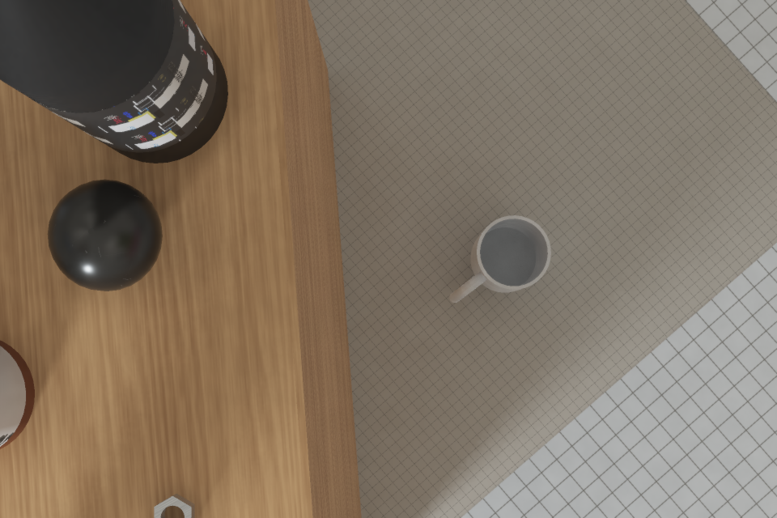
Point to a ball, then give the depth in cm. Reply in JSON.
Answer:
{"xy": [104, 235], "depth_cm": 57.2}

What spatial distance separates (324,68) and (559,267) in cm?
30.2

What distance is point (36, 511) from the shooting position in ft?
2.037

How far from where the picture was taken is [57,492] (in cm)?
62.1

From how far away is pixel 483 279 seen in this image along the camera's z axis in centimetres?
108.7

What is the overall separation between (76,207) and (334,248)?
48.5 centimetres

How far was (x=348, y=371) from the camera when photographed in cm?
112.7

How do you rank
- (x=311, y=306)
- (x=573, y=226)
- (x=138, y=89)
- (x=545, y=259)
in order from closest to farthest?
(x=138, y=89) < (x=311, y=306) < (x=545, y=259) < (x=573, y=226)

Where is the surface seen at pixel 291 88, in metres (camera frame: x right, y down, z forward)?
(-0.058, -0.101, 0.702)

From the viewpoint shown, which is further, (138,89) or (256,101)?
(256,101)

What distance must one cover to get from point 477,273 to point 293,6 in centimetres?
42.4

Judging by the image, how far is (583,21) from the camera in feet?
3.890

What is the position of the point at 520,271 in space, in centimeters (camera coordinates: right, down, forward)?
(13.1, 1.2, 116.8)

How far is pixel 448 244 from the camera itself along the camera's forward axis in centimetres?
117.4

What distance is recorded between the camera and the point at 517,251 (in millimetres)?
1169

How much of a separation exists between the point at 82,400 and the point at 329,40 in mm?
644

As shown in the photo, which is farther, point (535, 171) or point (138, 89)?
point (535, 171)

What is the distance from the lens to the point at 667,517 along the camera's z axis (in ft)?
6.599
